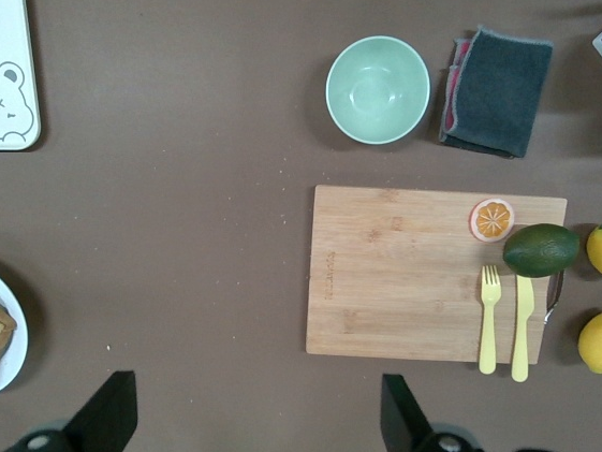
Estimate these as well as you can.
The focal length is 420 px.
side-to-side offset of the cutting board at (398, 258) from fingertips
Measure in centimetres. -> Should be 16.0 cm right.
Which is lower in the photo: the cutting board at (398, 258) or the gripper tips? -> In the photo, the gripper tips appear lower than the cutting board at (398, 258).
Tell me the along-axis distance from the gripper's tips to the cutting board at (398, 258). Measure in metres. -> Something like 0.391 m.
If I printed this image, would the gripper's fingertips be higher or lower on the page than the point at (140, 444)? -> In the image, the gripper's fingertips appear higher than the point at (140, 444).
